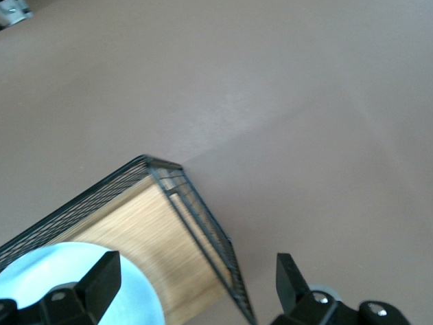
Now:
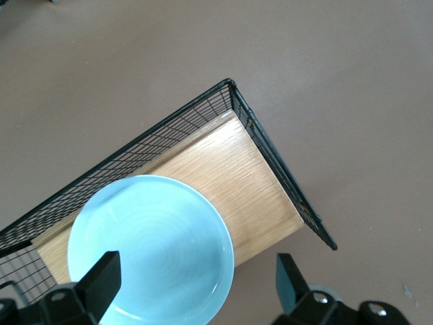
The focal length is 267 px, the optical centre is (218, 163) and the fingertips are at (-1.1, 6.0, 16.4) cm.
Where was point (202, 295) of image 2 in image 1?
out of view
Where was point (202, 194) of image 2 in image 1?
[130, 258]
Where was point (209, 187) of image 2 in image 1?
[141, 249]
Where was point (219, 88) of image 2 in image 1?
[135, 164]
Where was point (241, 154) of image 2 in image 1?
[172, 215]
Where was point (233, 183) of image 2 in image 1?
[165, 244]
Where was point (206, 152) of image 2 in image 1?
[136, 213]
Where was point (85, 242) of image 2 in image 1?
out of view
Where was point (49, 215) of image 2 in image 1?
out of view
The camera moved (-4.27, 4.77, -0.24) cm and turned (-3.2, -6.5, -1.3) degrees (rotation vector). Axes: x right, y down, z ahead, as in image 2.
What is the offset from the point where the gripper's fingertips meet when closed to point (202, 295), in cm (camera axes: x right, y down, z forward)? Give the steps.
In image 1: out of view, so can't triangulate
Estimated depth ~ 28.1 cm
Right of the camera ~ -1.8 cm
Down from the camera ~ 14.0 cm
Offset = (right, down, depth) - fingertips = (-1.8, 14.0, 28.1) - (-1.1, 6.0, 16.4) = (-0.7, 8.0, 11.7) cm
Would the fingertips close on that exact spot? no
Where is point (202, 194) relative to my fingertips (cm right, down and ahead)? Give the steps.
In image 1: (130, 258)
Lens distortion: small
Without the rotation = (130, 258) rotated by (3.2, 6.5, 1.3) degrees = (162, 237)
Parallax in y = 237 - 194 = 43 px
Pixels from centre = 237 - 163 = 74 px
Depth = (focal length * move down - pixels from centre * move ahead) / parallax = (267 * 4.77 - 74 * (-0.24)) / 43 = (1273.59 - (-17.76)) / 43 = 1291.35 / 43 = 30.0 cm
Right of the camera = (x - centre x) * depth / focal length = (202 - 218) * 30.0 / 267 = -1.8 cm
Down from the camera = (y - centre y) * depth / focal length = (194 - 163) * 30.0 / 267 = 3.5 cm
Offset = (right, down, depth) - fingertips = (-1.8, 3.5, 30.0) - (-1.1, 6.0, 16.4) = (-0.7, -2.5, 13.6) cm
Would the fingertips close on that exact spot? no
